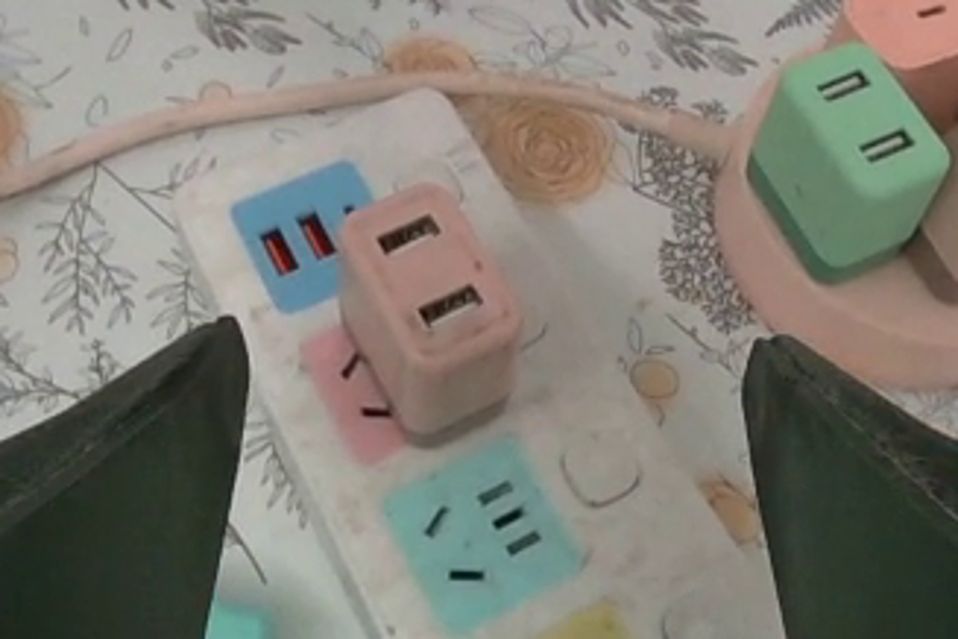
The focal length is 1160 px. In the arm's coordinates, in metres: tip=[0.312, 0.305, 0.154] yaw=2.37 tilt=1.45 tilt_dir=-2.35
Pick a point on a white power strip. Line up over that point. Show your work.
White power strip: pixel (575, 628)
Where the gripper would land: (457, 596)
Gap right in the image ≈ 0.025 m
Gap up in the image ≈ -0.006 m
Image right, in the arm's axes = (cos(yaw), sin(yaw)) = (cos(2.37), sin(2.37)) = (-0.717, 0.697)
Image up, in the arm's axes = (-sin(yaw), cos(yaw)) = (-0.697, -0.717)
Move = gap right * image right + gap up * image up = 0.025 * (-0.717, 0.697) + (-0.006) * (-0.697, -0.717) = (-0.014, 0.022) m
New position = tip + move = (0.312, 0.305) + (-0.014, 0.022) = (0.298, 0.327) m
Distance to move = sqrt((-0.014)^2 + 0.022^2) = 0.026 m
Lined up already (within 0.02 m)? 0.026 >= 0.02, so no
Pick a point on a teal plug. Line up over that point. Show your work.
Teal plug: pixel (848, 165)
Where the gripper would land: (457, 596)
Gap right in the image ≈ 0.083 m
Gap up in the image ≈ 0.085 m
Image right, in the arm's axes = (cos(yaw), sin(yaw)) = (cos(2.37), sin(2.37)) = (-0.717, 0.697)
Image up, in the arm's axes = (-sin(yaw), cos(yaw)) = (-0.697, -0.717)
Move = gap right * image right + gap up * image up = 0.083 * (-0.717, 0.697) + 0.085 * (-0.697, -0.717) = (-0.119, -0.003) m
New position = tip + move = (0.312, 0.305) + (-0.119, -0.003) = (0.193, 0.302) m
Distance to move = sqrt((-0.119)^2 + (-0.003)^2) = 0.119 m
Lined up already (within 0.02 m)? 0.119 >= 0.02, so no
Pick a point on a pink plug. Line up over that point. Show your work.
Pink plug: pixel (426, 303)
Where the gripper would land: (457, 596)
Gap right in the image ≈ -0.009 m
Gap up in the image ≈ 0.044 m
Image right, in the arm's axes = (cos(yaw), sin(yaw)) = (cos(2.37), sin(2.37)) = (-0.717, 0.697)
Image up, in the arm's axes = (-sin(yaw), cos(yaw)) = (-0.697, -0.717)
Move = gap right * image right + gap up * image up = -0.009 * (-0.717, 0.697) + 0.044 * (-0.697, -0.717) = (-0.024, -0.038) m
New position = tip + move = (0.312, 0.305) + (-0.024, -0.038) = (0.288, 0.267) m
Distance to move = sqrt((-0.024)^2 + (-0.038)^2) = 0.045 m
Lined up already (within 0.02 m)? 0.045 >= 0.02, so no
